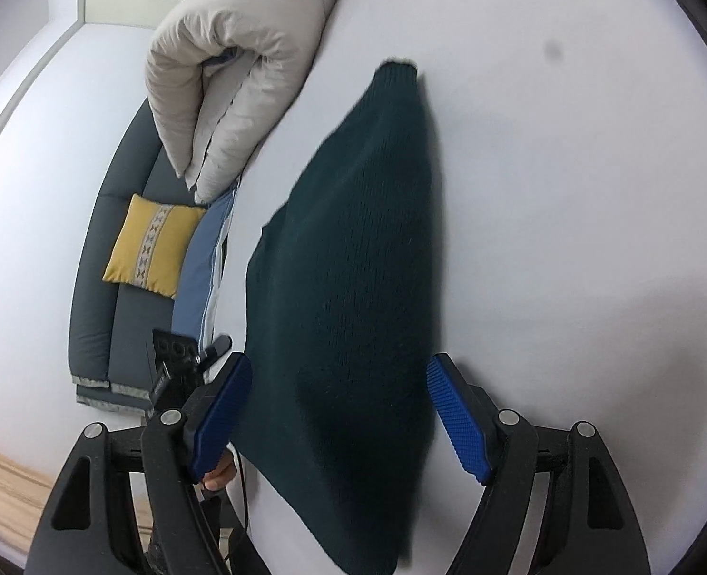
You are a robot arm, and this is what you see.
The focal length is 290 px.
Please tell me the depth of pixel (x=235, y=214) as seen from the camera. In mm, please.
The depth is 806 mm.
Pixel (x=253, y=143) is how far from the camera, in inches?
I'd say 25.0 in.
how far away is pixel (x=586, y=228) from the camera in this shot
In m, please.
Depth: 0.072 m.
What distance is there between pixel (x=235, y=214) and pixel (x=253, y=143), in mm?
Roughly 243 mm.
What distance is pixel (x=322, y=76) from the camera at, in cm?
Approximately 35.1 cm.
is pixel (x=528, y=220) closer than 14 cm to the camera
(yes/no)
Yes
